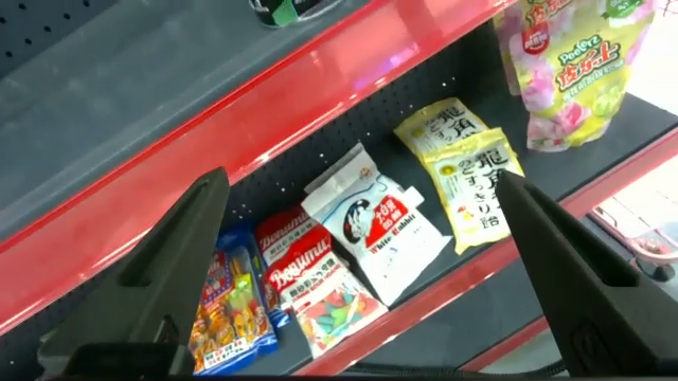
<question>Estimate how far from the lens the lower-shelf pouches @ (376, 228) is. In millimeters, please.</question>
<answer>The distance between the lens and the lower-shelf pouches @ (376, 228) is 525 millimeters.</answer>
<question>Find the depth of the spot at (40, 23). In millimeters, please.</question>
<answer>The distance from the camera to the spot at (40, 23) is 363 millimeters.</answer>
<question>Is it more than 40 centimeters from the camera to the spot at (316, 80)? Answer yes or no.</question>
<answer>No</answer>
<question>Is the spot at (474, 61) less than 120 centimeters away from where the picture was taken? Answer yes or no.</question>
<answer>Yes</answer>
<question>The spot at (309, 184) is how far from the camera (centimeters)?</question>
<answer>The camera is separated from the spot at (309, 184) by 63.3 centimeters.</answer>
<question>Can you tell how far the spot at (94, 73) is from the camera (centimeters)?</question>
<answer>Relative to the camera, the spot at (94, 73) sits at a depth of 27.8 centimeters.</answer>
